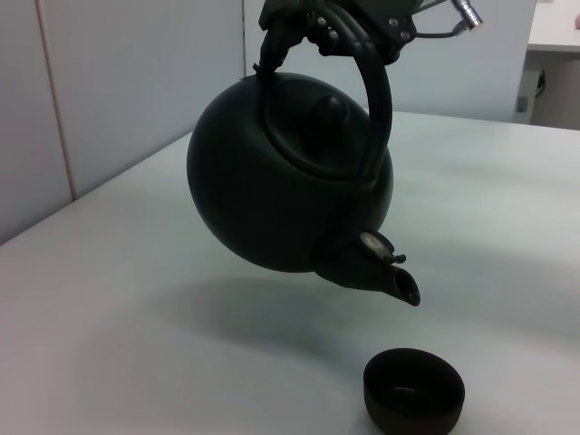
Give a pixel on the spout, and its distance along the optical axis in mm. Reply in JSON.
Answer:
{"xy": [398, 282], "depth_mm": 284}

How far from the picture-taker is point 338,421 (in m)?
0.304

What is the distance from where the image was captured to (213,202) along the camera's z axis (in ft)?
1.005

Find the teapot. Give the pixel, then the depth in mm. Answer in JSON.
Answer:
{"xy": [272, 181], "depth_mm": 292}

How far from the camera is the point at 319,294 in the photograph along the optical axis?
40.8 cm

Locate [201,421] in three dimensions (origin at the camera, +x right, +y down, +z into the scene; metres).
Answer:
(-0.045, 0.111, 0.304)

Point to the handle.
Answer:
(371, 99)

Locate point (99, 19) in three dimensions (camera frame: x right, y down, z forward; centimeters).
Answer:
(-17.8, -19.4, 53.8)

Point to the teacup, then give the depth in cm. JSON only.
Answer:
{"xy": [414, 390], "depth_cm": 30.7}

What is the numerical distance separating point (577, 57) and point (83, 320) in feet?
5.626

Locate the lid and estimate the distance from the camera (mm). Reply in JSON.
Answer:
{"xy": [329, 111], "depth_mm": 299}

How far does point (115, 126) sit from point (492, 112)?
51.1 cm

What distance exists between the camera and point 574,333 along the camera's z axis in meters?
0.369

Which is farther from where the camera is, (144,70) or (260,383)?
(144,70)

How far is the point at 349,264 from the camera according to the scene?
11.38 inches

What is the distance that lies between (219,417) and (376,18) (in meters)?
0.228

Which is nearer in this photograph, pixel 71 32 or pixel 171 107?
pixel 71 32

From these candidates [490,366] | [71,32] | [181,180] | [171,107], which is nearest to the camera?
[490,366]

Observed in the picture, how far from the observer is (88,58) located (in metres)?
0.533

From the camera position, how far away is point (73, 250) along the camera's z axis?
46.4 cm

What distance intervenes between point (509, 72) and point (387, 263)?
22.61 inches

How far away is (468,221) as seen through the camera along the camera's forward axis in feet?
1.669
